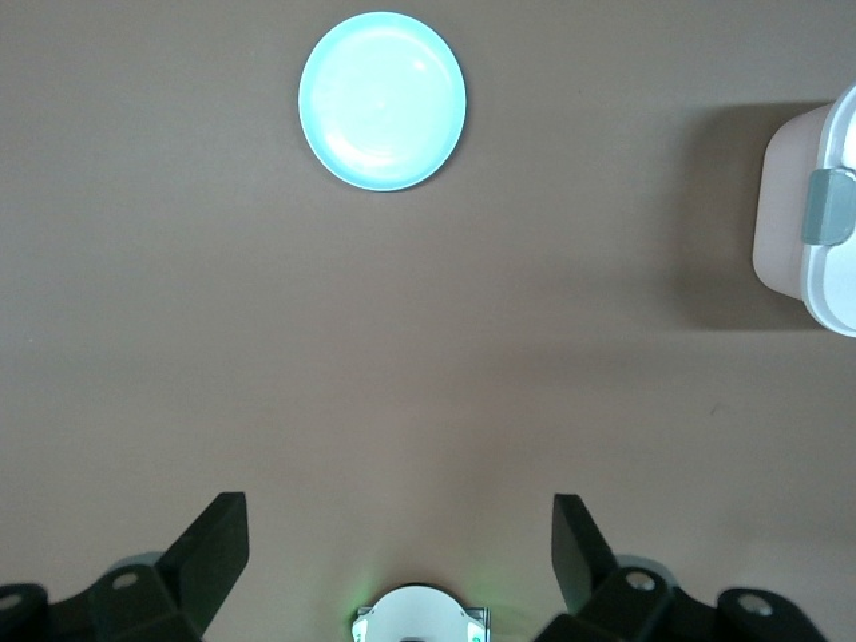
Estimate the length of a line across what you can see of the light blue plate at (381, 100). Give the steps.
True span: about 18.4 cm
Edge pixels: (298, 101), (464, 101)
Span in the image = 464 - 298 = 166 px
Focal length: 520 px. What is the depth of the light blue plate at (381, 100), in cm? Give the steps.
Distance = focal length * true span / span in the image = 520 * 18.4 / 166 = 57.6 cm
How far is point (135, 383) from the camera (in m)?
0.673
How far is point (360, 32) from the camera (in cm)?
55.9
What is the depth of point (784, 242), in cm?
52.3
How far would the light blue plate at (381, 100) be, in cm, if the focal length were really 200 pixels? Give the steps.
Distance = focal length * true span / span in the image = 200 * 18.4 / 166 = 22.2 cm
